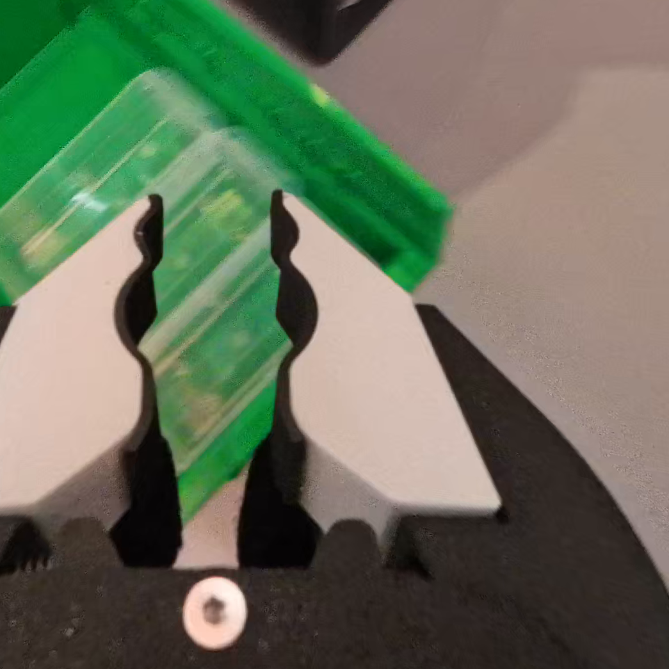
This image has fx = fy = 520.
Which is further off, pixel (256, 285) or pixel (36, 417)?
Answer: Pixel (256, 285) is further.
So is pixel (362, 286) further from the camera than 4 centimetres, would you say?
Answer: yep
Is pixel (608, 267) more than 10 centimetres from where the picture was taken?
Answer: yep
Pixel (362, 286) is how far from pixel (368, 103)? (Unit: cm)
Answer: Roughly 24.3 centimetres in a straight line.
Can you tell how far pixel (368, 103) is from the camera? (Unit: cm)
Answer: Its depth is about 30.7 centimetres.
